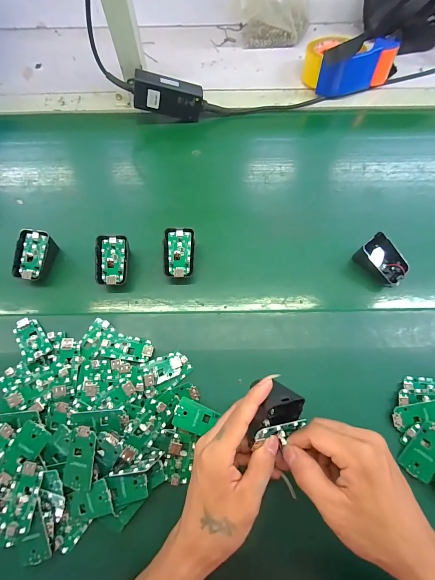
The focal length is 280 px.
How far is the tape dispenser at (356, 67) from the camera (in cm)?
52.7
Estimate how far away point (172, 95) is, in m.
0.473
